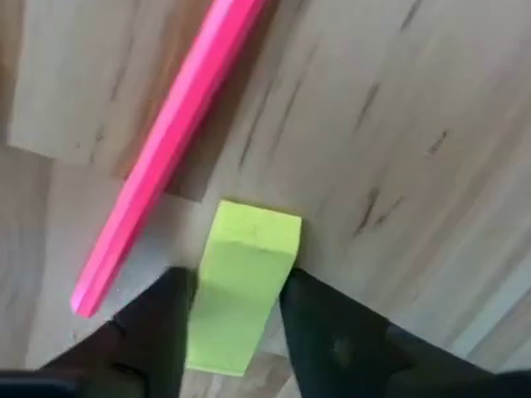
the yellow eraser - width	18 mm
distance from camera to the yellow eraser	88 mm
